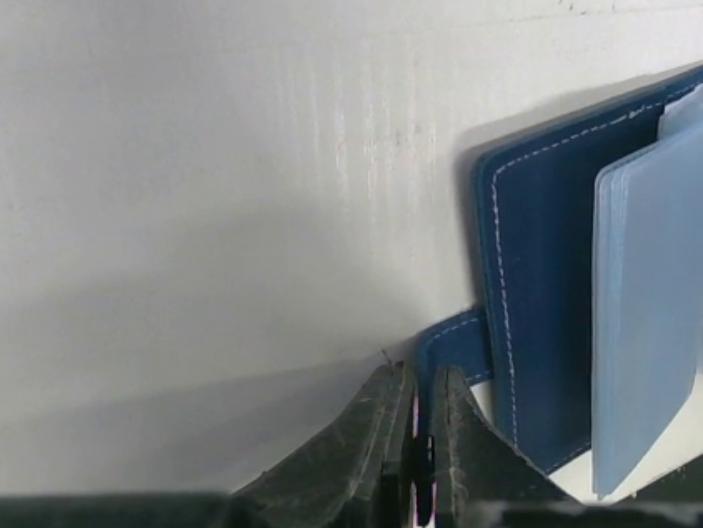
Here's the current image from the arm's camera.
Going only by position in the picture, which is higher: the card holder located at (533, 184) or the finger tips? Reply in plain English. In the picture, the card holder located at (533, 184) appears higher than the finger tips.
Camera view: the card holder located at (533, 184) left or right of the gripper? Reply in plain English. Right, no doubt.
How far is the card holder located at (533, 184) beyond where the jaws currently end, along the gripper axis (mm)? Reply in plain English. Around 30 mm to go.
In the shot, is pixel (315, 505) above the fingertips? No.
